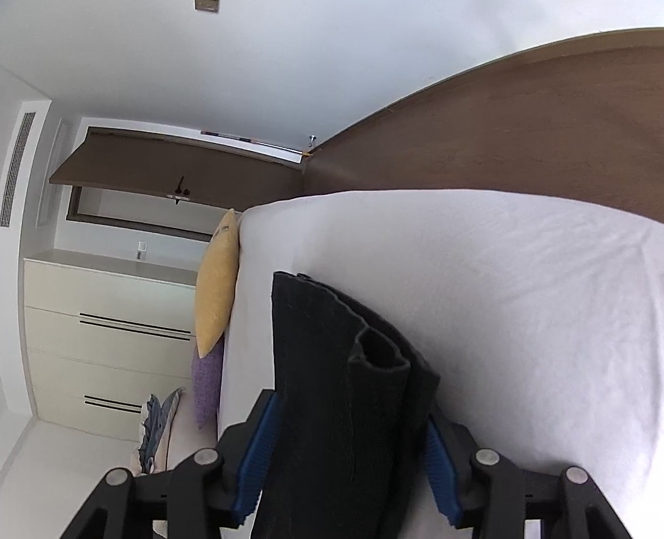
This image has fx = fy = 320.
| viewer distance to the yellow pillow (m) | 1.07 |
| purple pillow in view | Yes |
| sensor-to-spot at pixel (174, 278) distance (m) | 2.82 |
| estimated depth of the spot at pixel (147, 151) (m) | 2.58 |
